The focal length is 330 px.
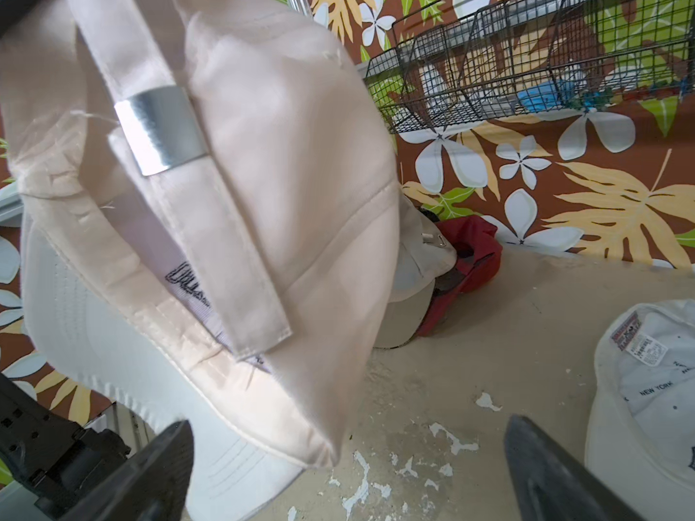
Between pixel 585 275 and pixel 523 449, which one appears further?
pixel 585 275

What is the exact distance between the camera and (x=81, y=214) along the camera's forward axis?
0.161 m

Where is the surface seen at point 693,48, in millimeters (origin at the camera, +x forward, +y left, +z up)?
(277, -298, 171)

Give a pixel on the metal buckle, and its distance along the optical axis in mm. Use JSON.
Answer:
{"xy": [159, 130], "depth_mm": 105}

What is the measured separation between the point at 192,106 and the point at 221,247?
0.157 feet

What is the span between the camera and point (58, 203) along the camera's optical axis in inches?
6.12

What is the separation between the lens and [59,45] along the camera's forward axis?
132 mm

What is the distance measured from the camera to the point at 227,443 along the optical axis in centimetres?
16.2

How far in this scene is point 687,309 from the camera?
369 mm

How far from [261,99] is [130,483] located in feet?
0.370

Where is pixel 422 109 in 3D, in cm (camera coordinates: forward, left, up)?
(68.0, -15.7, 29.8)

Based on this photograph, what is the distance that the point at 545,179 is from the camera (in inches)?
23.42

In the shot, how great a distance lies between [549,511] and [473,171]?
27.26 inches

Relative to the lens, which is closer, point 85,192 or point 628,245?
point 85,192

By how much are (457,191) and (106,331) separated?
2.341 ft

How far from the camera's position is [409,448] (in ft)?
1.359

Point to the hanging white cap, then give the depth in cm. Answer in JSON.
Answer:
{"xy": [277, 175], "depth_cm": 11.7}

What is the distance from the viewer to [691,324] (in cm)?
36.5

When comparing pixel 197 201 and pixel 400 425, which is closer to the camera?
pixel 197 201
